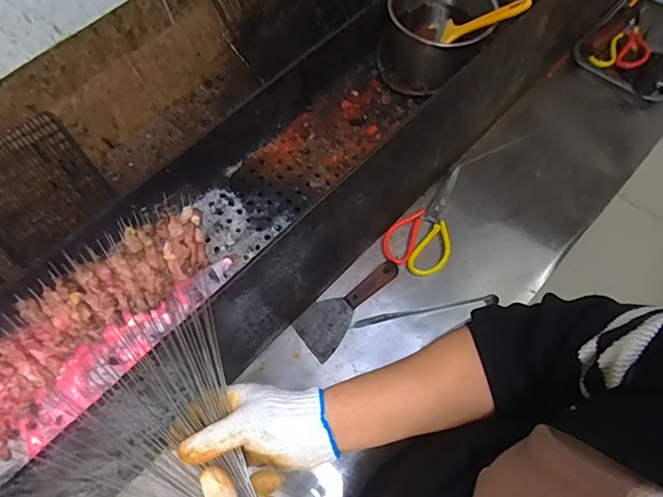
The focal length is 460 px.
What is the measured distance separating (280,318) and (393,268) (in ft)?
0.69

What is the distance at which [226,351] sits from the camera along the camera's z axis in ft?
2.24

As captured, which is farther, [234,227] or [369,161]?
[234,227]

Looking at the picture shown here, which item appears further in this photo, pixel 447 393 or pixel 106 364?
pixel 106 364

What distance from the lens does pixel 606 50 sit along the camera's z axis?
1.07 metres

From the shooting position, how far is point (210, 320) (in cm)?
49.2

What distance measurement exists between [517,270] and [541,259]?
5.0 cm

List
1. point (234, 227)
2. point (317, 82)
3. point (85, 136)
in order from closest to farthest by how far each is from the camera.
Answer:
point (234, 227), point (317, 82), point (85, 136)

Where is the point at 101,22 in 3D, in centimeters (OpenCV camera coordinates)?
(-38.8, -38.2, 77.4)

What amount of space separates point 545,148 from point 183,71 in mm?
814

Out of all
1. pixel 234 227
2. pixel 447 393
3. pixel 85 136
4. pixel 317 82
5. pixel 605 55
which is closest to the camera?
pixel 447 393

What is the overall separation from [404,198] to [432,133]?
12.9 cm

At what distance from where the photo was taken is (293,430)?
41.2 cm

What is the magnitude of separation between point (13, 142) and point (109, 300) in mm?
346

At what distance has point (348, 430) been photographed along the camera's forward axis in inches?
16.45

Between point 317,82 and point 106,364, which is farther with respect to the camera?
point 317,82

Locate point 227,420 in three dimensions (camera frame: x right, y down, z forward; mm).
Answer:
(-95, 158, 423)

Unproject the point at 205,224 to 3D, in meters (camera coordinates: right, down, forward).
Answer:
(-0.180, -0.034, 0.659)

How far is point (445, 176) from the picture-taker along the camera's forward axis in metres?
0.86

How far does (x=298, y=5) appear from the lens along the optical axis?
0.94m

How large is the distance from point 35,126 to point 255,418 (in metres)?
0.55

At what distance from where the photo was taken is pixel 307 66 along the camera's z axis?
0.68 metres

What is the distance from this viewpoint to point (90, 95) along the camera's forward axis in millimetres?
824
